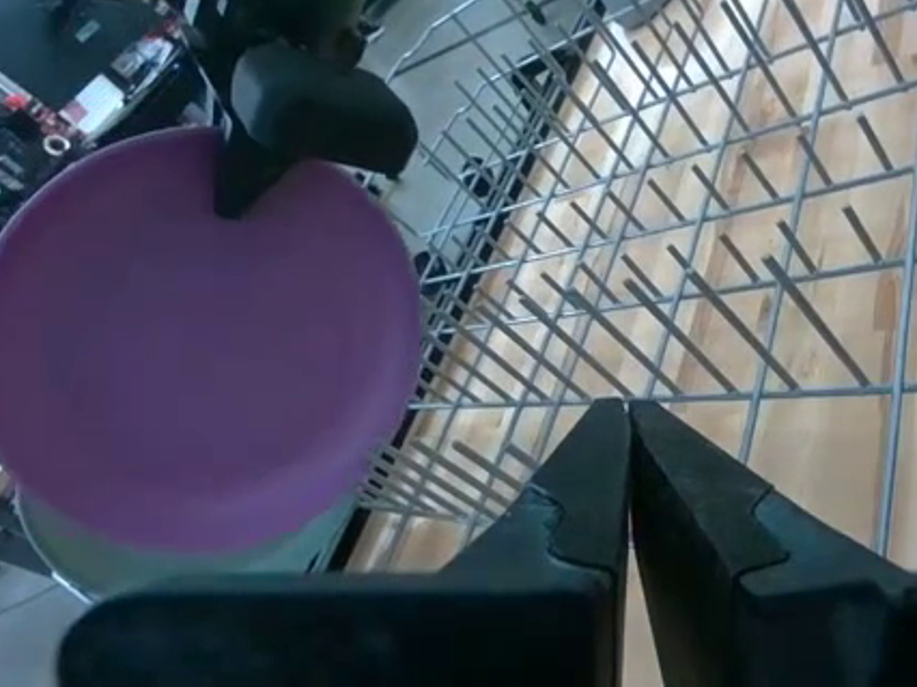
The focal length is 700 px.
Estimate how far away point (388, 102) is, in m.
0.258
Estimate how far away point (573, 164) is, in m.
0.620
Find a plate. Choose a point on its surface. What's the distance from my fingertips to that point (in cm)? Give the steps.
Where the fingertips would meet: pixel (628, 427), depth ≈ 11.0 cm
Plate: pixel (194, 345), depth ≈ 34.4 cm
Ahead = object depth - fingertip depth = 34.4 - 11.0 = 23.4 cm
Right of the fingertips ≈ -19.3 cm
Down from the fingertips ≈ 0.1 cm
Straight-line distance = √(ahead² + right² + down²) = √(23.4² + (-19.3)² + 0.1²) = 30.3 cm
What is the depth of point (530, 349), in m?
0.466
